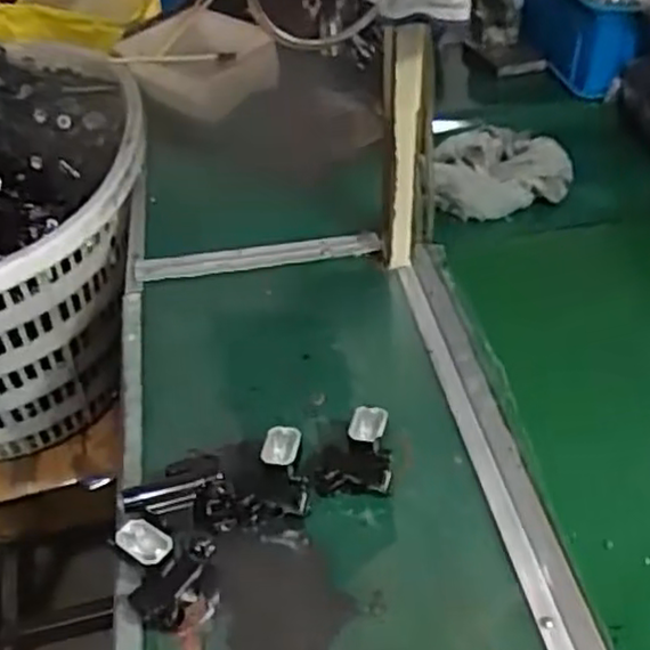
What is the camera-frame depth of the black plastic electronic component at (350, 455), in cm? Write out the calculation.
Edges: (359, 406), (358, 494)
True size parallel to the image plane ≈ 7.0 cm
Size in the image = √((359 - 358)² + (494 - 406)²) = 88 px
Focal length ≈ 770 px
Distance from the camera = focal length · true size / size in the image = 770 · 7.0 / 88 = 61.2 cm
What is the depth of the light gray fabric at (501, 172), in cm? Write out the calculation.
Edges: (430, 175), (573, 174)
True size parallel to the image plane ≈ 16.8 cm
Size in the image = √((573 - 430)² + (175 - 174)²) = 143 px
Distance from the camera = focal length · true size / size in the image = 770 · 16.8 / 143 = 90.5 cm
